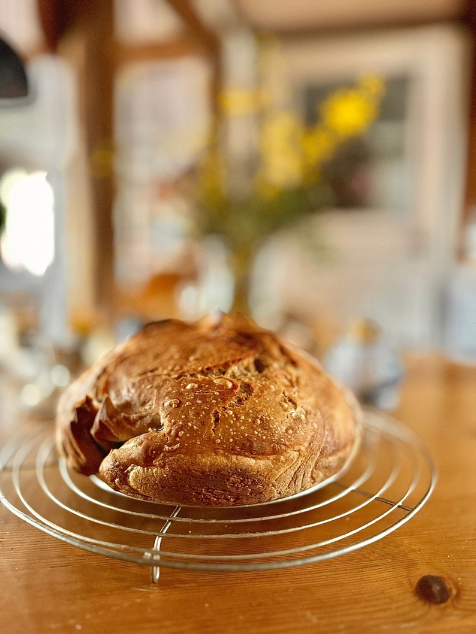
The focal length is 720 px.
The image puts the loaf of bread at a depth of 500 mm.
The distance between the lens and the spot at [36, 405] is 692 mm.
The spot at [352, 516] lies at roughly 518 mm from the camera.
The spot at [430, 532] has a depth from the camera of 509 mm.
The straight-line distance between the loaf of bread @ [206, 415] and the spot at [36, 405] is 258 mm.
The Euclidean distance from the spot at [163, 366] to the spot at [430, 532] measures 225 mm.
